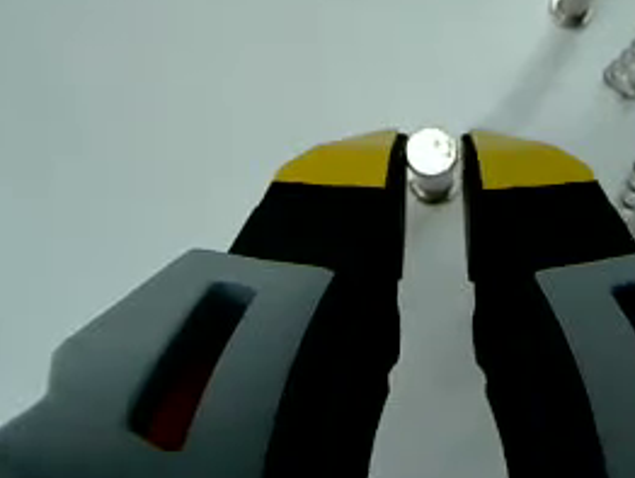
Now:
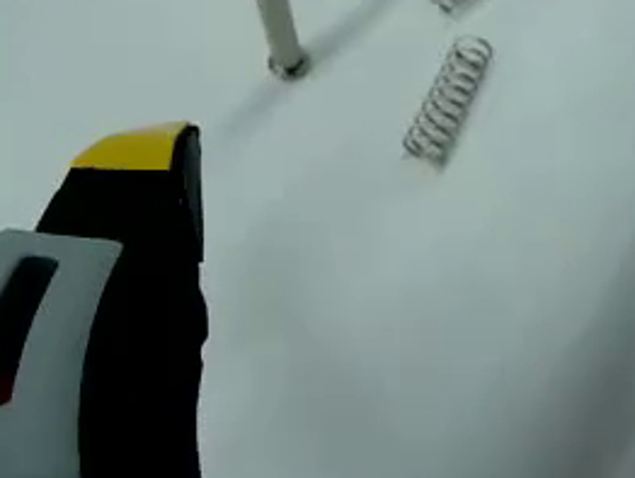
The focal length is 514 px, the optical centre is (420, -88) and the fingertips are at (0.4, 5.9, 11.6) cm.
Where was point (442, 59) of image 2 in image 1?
[630, 171]
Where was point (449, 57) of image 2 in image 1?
out of view
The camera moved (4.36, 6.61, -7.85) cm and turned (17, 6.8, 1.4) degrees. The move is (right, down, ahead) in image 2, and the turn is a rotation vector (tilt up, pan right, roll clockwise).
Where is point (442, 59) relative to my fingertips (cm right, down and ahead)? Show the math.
Same point in image 1: (630, 171)
Lens distortion: too large to triangulate
Depth ≈ 20.3 cm
Right of the camera ≈ 0.9 cm
Down from the camera ≈ 6.0 cm
From the fingertips = (right, down, depth) − fingertips = (0.9, 6.0, 20.3) − (0.4, 5.9, 11.6) = (0.5, 0.1, 8.7) cm
Between the fingers? no
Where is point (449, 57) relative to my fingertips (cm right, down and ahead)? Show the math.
Same point in image 1: out of view, so can't triangulate
Depth ≈ 20.5 cm
Right of the camera = (x − centre x) × depth / focal length = (449 − 420) × 20.5 / 514 = 1.2 cm
Down from the camera = (y − centre y) × depth / focal length = (57 − (-88)) × 20.5 / 514 = 5.8 cm
From the fingertips = (right, down, depth) − fingertips = (1.2, 5.8, 20.5) − (0.4, 5.9, 11.6) = (0.8, -0.1, 8.9) cm
Between the fingers? no
